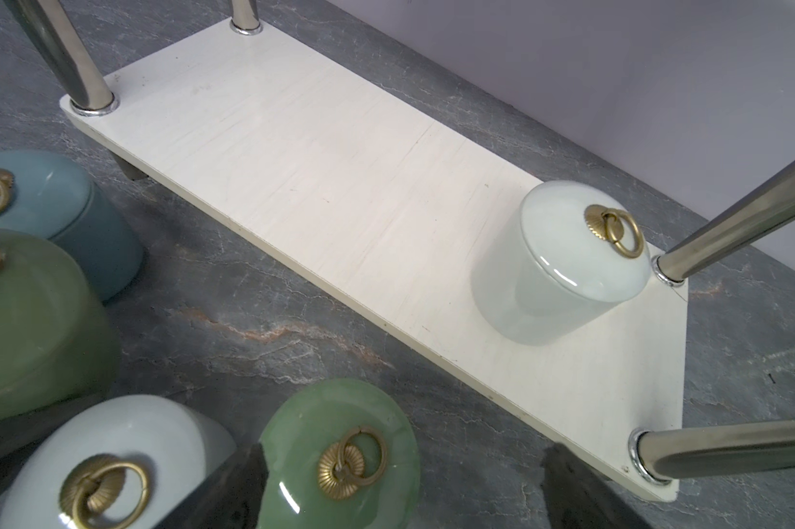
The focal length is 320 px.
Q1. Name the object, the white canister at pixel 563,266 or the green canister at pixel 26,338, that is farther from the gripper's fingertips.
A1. The green canister

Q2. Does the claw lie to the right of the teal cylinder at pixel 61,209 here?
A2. Yes

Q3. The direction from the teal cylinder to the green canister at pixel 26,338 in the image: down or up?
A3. Down

